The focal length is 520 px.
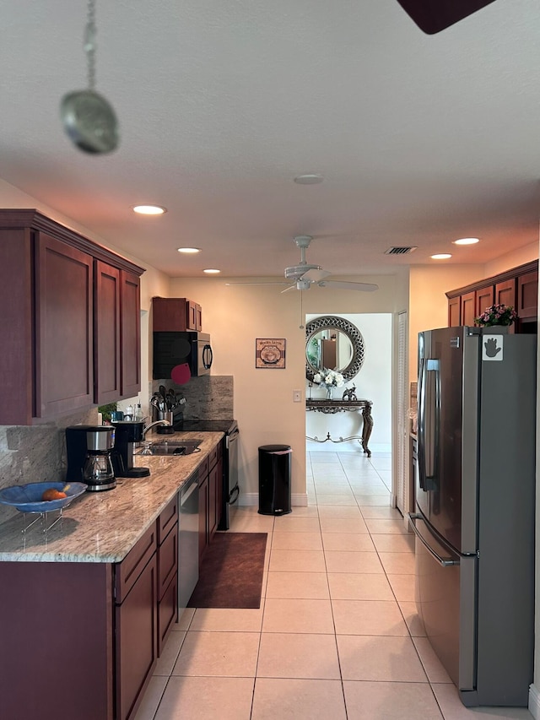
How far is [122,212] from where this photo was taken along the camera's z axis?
9.78 feet

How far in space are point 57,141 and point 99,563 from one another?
5.25ft

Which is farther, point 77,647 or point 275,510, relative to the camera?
point 275,510

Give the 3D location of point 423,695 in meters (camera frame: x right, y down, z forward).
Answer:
(0.76, 1.66, 2.59)

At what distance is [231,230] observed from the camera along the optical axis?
345 centimetres

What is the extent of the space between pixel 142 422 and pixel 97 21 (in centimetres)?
246

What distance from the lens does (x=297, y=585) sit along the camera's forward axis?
12.4 ft

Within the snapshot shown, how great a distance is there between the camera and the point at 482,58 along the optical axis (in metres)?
1.41

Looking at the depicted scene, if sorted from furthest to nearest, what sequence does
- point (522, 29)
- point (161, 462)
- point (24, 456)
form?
point (161, 462)
point (24, 456)
point (522, 29)

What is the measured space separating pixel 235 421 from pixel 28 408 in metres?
3.72

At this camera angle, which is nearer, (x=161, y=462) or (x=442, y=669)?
(x=442, y=669)

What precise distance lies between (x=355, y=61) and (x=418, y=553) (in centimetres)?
282

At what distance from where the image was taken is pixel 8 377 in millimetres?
2043

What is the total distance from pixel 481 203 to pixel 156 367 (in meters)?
3.33

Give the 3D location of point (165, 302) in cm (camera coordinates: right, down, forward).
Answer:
(-100, -55, 500)

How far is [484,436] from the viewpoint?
8.43 ft

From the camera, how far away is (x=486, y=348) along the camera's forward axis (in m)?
2.55

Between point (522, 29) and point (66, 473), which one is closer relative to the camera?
point (522, 29)

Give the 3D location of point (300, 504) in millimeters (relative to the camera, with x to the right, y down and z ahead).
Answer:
(338, 1583, 5723)

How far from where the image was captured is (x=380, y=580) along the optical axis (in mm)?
3867

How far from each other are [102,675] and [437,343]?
7.30ft

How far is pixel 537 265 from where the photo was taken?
3002mm

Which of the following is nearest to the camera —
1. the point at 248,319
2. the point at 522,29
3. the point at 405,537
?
the point at 522,29
